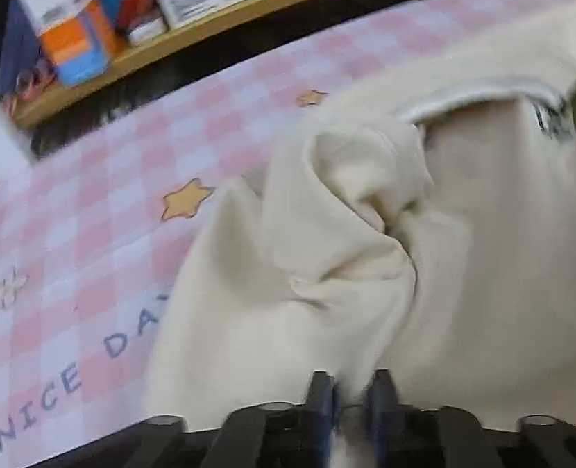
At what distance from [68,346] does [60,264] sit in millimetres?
75

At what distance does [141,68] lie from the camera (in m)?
0.45

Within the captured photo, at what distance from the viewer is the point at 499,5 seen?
0.38 metres

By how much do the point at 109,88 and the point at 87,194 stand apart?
0.413ft

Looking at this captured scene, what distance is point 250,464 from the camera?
0.08m

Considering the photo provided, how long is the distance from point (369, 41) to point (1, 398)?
362mm

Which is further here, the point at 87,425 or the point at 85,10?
the point at 85,10

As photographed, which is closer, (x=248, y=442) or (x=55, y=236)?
(x=248, y=442)

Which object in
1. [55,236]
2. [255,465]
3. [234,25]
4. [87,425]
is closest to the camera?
[255,465]

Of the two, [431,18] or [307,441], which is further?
[431,18]

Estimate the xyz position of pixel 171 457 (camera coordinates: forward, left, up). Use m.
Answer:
(0.083, 0.021, -0.038)

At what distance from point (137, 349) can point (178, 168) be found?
0.475ft

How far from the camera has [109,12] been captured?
0.43 metres

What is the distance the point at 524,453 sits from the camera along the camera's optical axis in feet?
0.26

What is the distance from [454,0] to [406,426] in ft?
1.34

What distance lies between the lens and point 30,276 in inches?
13.01

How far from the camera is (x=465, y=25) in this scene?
37.0cm

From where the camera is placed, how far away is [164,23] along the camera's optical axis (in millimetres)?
421

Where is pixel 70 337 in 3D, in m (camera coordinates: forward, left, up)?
(0.276, 0.126, -0.058)

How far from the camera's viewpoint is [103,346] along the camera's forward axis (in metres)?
0.26

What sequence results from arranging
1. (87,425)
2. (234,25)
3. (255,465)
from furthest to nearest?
(234,25), (87,425), (255,465)

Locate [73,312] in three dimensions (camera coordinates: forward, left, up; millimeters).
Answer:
(290, 129, -45)

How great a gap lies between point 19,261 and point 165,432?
314 mm
